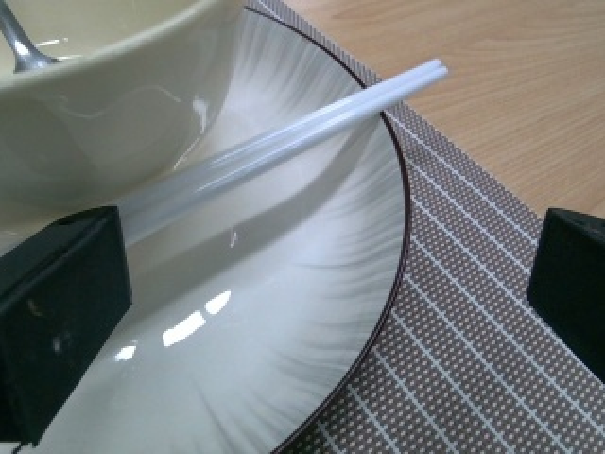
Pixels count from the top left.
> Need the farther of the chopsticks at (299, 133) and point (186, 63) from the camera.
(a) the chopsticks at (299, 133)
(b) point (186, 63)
a
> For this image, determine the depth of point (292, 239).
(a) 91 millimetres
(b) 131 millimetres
b
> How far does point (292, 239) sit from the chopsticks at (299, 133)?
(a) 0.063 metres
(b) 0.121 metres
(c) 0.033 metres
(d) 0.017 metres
c
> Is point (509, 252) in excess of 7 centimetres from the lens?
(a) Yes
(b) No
a
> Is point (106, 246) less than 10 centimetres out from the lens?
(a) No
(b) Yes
b
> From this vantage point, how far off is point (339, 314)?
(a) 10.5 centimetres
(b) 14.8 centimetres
a
